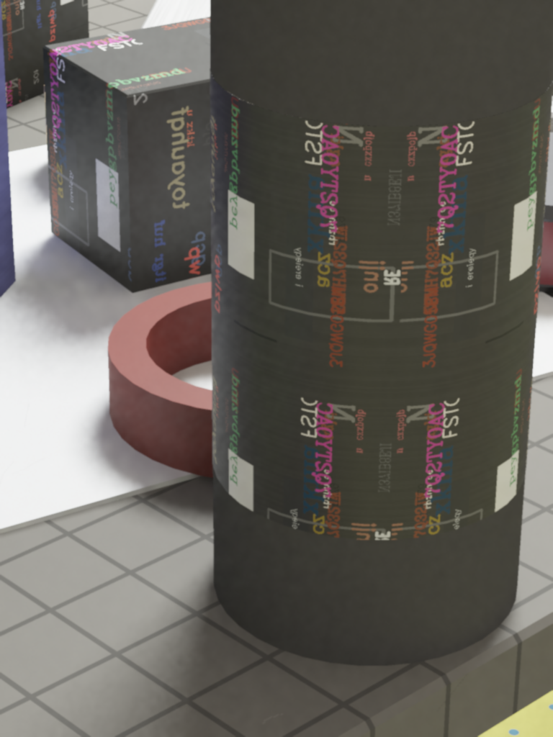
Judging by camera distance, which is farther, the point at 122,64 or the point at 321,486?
the point at 122,64

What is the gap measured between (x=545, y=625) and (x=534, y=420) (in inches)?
4.69

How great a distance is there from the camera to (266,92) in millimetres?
504

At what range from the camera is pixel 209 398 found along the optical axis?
649mm

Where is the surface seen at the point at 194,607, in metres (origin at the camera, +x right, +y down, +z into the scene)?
(-0.023, 0.068, 0.591)

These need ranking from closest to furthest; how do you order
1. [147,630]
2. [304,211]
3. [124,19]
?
[304,211] → [147,630] → [124,19]

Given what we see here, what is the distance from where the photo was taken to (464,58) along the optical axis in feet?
1.615

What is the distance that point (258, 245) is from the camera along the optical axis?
524 millimetres

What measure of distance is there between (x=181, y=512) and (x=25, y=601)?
0.065 metres

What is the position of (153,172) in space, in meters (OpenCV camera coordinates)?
(-0.045, -0.071, 0.758)

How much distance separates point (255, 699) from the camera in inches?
21.74

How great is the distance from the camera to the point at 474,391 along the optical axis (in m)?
0.537

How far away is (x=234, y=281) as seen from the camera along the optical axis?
1.763ft

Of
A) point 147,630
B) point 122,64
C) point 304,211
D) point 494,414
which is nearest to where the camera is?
point 304,211

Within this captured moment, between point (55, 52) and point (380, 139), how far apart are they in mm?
311

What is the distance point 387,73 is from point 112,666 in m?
0.182

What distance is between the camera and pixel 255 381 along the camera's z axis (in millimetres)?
542

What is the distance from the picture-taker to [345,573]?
55.4cm

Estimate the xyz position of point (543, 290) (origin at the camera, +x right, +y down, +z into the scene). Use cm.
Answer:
(10.0, -2.9, 77.7)

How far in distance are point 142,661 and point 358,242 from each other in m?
0.136

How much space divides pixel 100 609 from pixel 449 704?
0.102m

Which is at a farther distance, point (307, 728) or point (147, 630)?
point (147, 630)
